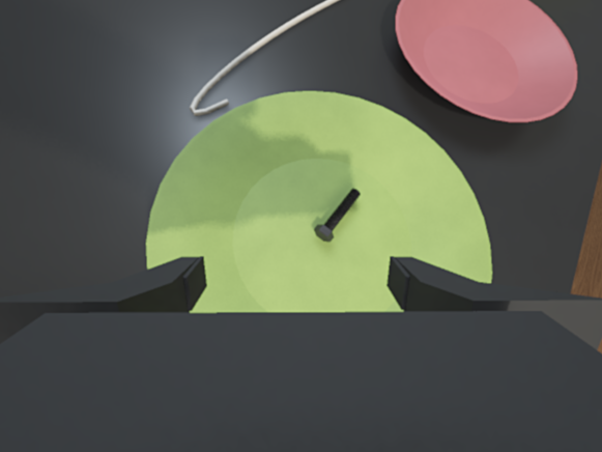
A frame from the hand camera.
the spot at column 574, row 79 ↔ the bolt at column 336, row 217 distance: 25.6 centimeters.
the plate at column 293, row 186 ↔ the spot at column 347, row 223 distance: 4.8 centimeters.
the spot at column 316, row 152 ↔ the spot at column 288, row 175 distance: 2.9 centimeters.
